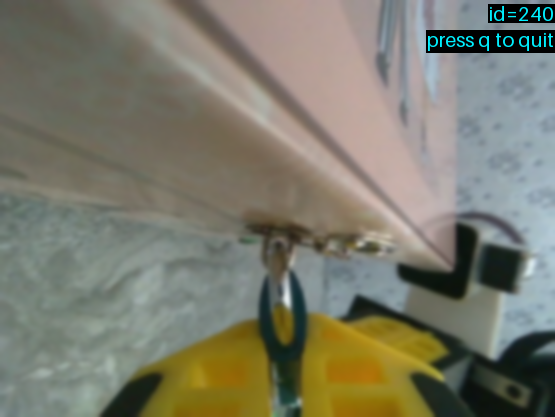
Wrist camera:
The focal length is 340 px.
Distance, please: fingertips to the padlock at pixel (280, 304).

Roughly 1.8 cm.

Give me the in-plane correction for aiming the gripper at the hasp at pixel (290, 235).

Translate 0.1 cm right and 2.8 cm up.

